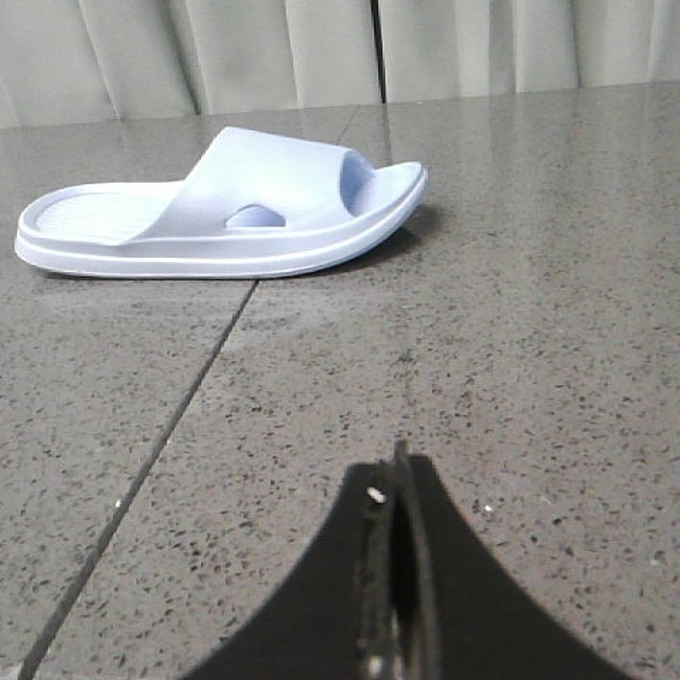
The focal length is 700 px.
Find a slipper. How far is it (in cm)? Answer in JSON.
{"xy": [271, 204], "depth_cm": 36.3}
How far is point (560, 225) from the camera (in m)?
0.39
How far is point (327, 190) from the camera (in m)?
0.37
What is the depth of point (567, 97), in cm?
66.1
